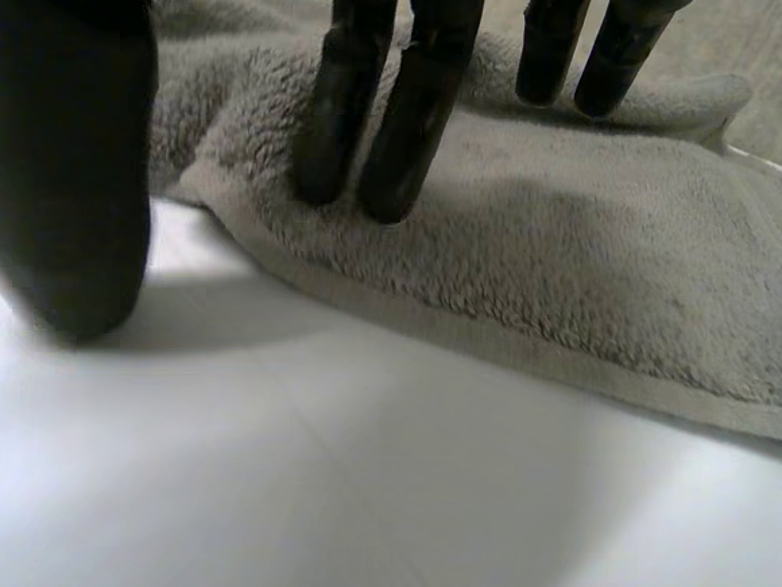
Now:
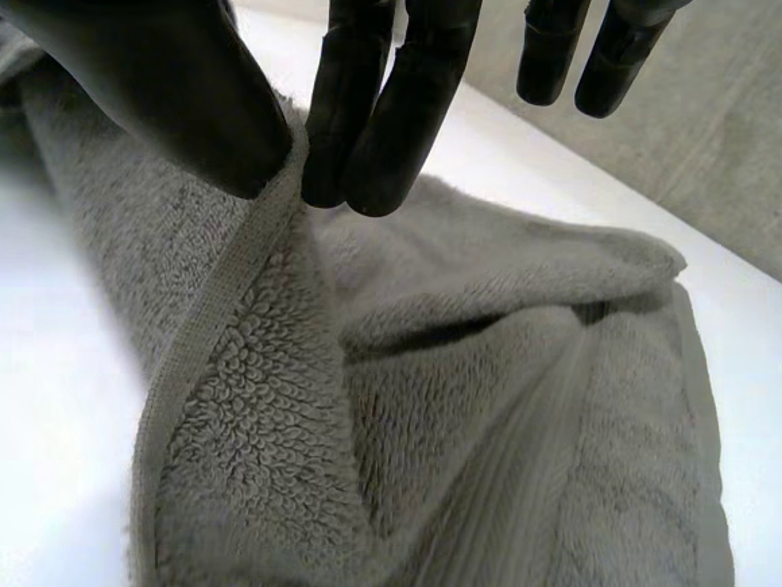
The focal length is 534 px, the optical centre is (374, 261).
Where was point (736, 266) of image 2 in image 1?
out of view
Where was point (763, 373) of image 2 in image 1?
out of view
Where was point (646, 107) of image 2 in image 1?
[685, 23]
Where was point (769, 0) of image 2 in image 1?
out of view
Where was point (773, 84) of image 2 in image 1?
out of view
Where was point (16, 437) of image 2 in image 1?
out of view
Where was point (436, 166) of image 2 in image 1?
hidden
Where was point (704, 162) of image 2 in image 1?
[770, 77]
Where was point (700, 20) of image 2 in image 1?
out of view
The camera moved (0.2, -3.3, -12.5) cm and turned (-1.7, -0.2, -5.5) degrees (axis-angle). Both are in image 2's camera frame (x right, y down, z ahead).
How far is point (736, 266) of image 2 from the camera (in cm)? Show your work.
Same point in image 1: out of view, so can't triangulate
Estimated depth ≈ 53.6 cm
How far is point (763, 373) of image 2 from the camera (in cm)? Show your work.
Same point in image 1: out of view, so can't triangulate
Estimated depth ≈ 36.3 cm
